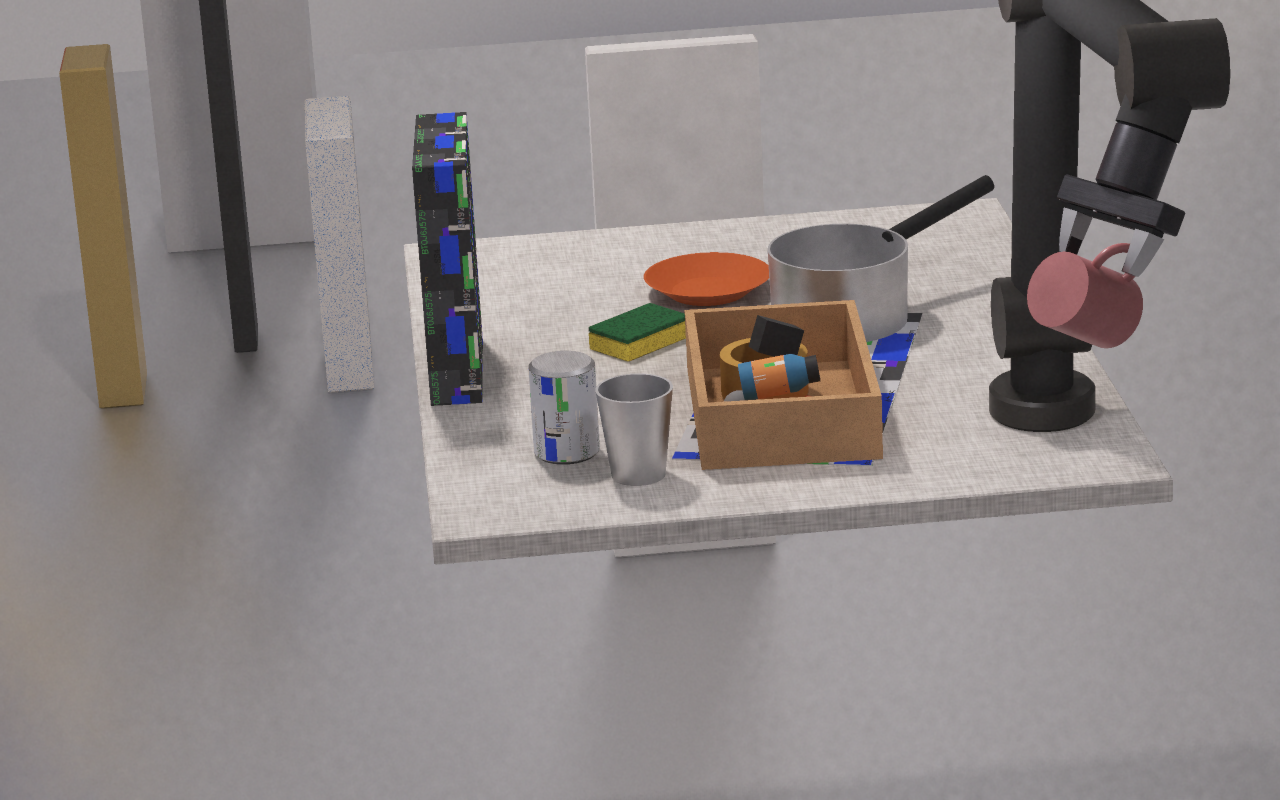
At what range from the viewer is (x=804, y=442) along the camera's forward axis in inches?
142.75

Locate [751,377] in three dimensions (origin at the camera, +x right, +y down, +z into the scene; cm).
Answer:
(12.4, -2.5, 368.0)

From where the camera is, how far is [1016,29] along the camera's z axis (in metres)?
3.53

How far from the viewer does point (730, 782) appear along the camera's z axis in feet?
15.36

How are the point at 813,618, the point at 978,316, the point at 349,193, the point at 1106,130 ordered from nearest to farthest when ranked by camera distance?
the point at 978,316, the point at 813,618, the point at 349,193, the point at 1106,130

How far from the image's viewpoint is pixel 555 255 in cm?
430.6

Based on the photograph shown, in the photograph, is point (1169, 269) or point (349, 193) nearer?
point (349, 193)

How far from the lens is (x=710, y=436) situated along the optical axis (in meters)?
3.62

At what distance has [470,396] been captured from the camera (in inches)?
151.33

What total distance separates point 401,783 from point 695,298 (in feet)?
3.34

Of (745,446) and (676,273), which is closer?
(745,446)

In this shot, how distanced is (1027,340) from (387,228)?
346.1 cm

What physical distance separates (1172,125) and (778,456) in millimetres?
591

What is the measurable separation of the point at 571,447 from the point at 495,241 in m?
0.77

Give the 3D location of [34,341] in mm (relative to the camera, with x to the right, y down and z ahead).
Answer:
(-1181, -114, 6449)

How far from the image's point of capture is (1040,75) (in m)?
3.52

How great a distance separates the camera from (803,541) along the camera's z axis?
5419mm
